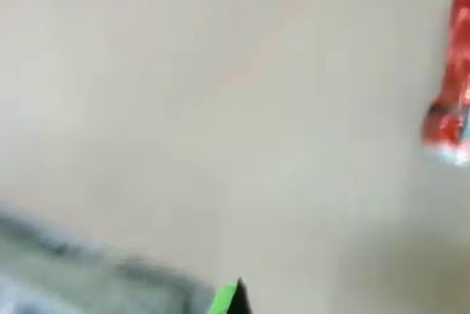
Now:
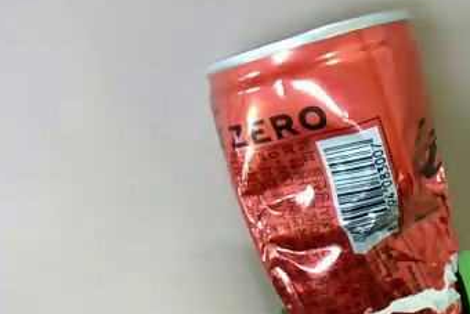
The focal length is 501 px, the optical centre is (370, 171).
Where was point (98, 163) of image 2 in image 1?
[333, 17]
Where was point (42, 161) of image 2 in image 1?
[296, 11]
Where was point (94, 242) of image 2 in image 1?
[312, 58]
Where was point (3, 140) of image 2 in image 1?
out of view
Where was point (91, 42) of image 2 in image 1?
out of view
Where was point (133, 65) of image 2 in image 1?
out of view
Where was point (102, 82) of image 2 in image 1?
out of view
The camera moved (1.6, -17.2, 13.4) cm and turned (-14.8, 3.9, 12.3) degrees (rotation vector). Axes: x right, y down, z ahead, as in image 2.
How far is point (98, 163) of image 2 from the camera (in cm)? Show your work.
In image 1: (333, 17)
Lens distortion: too large to triangulate
Depth by eye ≈ 15.6 cm
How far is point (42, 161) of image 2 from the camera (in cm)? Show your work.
In image 1: (296, 11)
Lens distortion: too large to triangulate
Depth by eye ≈ 15.7 cm
